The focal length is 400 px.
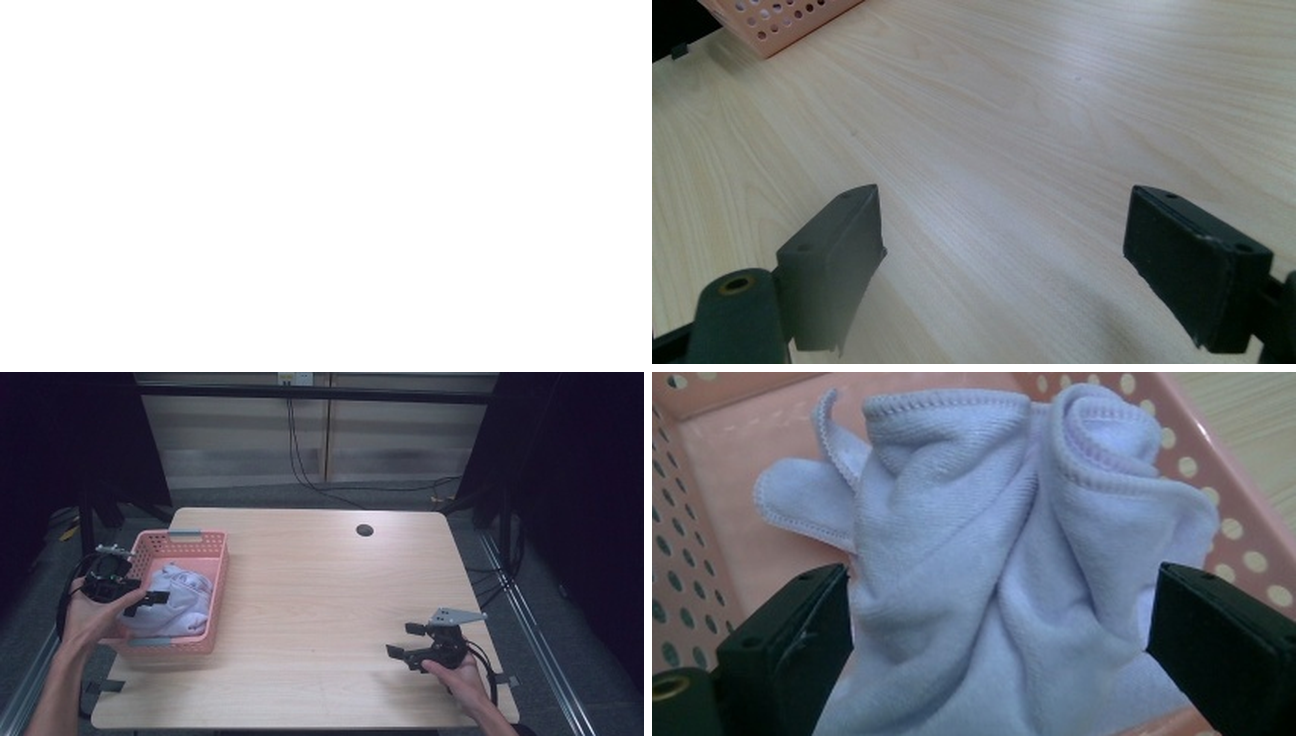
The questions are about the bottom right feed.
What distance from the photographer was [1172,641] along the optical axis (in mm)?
90

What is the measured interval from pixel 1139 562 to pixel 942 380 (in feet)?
0.610

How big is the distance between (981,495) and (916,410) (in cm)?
3.3

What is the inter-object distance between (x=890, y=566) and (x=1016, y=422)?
6.1cm

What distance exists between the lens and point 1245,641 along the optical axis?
7.0 centimetres

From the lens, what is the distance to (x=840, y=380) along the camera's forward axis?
24.5 centimetres

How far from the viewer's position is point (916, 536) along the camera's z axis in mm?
129

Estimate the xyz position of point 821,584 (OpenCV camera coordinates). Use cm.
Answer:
(-3.3, 0.7, 8.5)

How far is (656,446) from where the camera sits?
0.596 feet

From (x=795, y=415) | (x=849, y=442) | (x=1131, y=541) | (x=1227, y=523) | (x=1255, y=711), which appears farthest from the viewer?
(x=795, y=415)

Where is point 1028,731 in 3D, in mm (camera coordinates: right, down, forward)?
(18, 59, 133)

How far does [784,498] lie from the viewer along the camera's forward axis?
0.184 m

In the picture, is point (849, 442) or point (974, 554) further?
point (849, 442)

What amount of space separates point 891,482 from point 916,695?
0.240 ft

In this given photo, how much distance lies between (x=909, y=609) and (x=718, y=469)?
0.160 meters

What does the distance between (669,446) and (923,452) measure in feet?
0.500

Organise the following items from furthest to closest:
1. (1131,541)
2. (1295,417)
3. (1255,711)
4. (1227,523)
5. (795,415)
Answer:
(1295,417)
(795,415)
(1227,523)
(1131,541)
(1255,711)

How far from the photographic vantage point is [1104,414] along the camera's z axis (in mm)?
130

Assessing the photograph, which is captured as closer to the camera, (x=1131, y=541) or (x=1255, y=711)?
(x=1255, y=711)

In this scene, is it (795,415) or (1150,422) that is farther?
(795,415)

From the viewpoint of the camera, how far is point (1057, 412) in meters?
0.120

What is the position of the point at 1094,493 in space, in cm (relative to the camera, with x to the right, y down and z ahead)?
(3.4, -1.7, 11.5)

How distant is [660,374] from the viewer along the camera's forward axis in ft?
0.655
